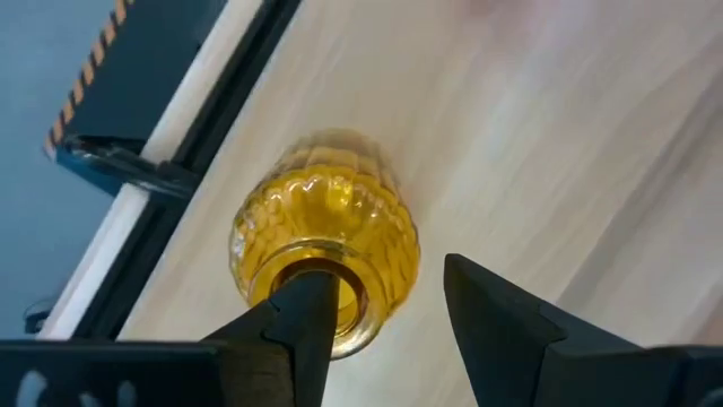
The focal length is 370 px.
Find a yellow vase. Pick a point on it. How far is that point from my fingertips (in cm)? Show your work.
Where the fingertips would meet: at (397, 270), depth ≈ 11.0 cm
Yellow vase: at (322, 219), depth ≈ 10.7 cm
Forward = object depth − fingertip depth = 10.7 − 11.0 = -0.3 cm
Right of the fingertips ≈ -2.2 cm
Down from the fingertips ≈ -1.5 cm
Distance = √(forward² + right² + down²) = √((-0.3)² + (-2.2)² + (-1.5)²) = 2.7 cm
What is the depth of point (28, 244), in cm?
112.8
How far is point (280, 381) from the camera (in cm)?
5.2
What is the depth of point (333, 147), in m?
0.187
